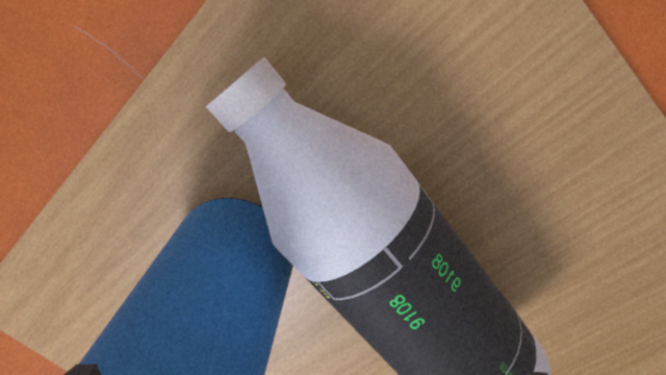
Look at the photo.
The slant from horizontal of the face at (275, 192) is 35 degrees.
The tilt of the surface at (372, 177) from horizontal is 57 degrees.
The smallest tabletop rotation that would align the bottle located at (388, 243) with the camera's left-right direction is 52 degrees.
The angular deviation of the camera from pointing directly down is 28 degrees.
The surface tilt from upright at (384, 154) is 8 degrees.
